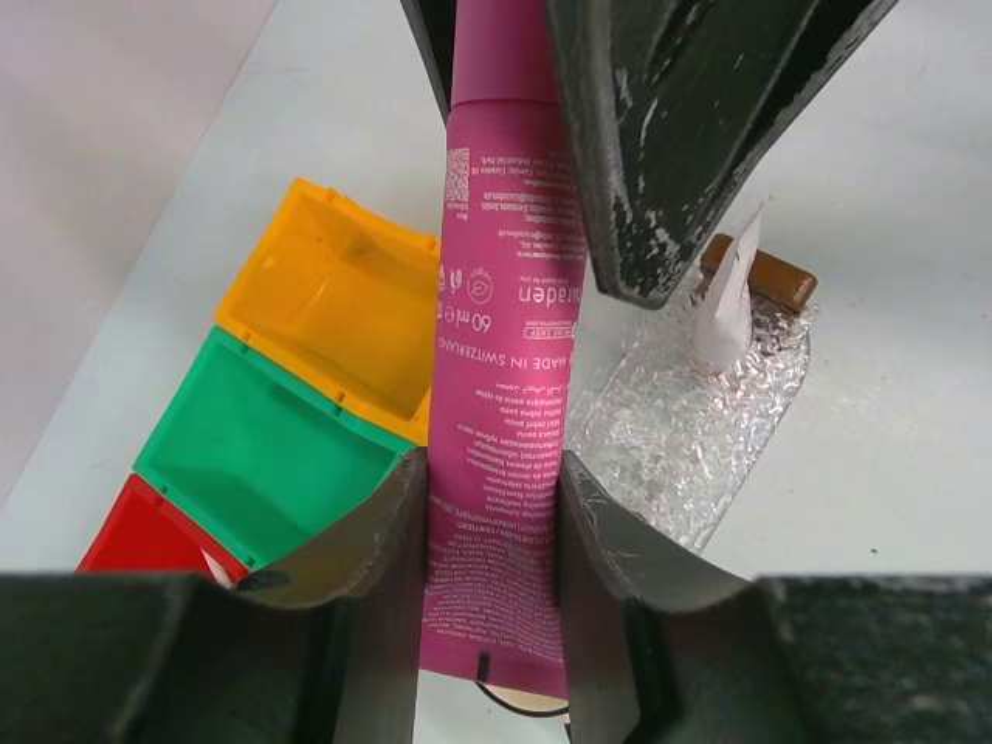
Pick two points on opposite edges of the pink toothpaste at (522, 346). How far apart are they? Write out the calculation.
True size ≈ 2.7 cm
Opposite edges: (438, 343), (572, 349)
Size in the image = √((572 - 438)² + (349 - 343)²) = 134 px
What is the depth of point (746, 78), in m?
0.089
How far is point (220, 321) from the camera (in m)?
0.423
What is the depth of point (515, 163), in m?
0.108
